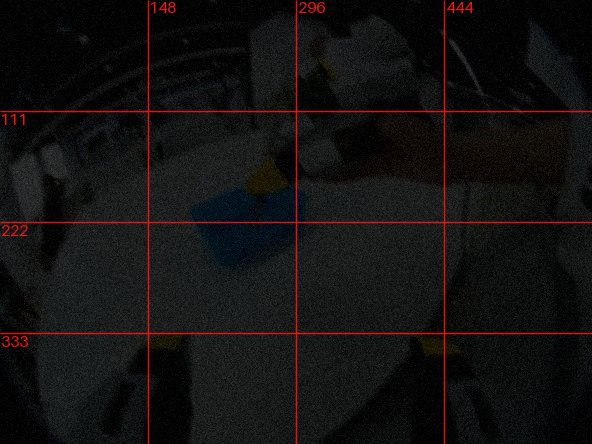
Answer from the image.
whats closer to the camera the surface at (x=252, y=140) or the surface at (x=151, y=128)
the surface at (x=252, y=140)

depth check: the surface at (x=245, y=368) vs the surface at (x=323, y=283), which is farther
the surface at (x=323, y=283)

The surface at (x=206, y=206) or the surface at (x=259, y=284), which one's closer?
the surface at (x=259, y=284)

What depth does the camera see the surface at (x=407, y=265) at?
26.2 cm

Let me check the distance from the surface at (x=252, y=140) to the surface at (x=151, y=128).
473.9 cm

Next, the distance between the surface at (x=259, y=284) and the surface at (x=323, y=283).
8.3 cm

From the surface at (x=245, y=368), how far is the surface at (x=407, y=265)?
25.2 cm

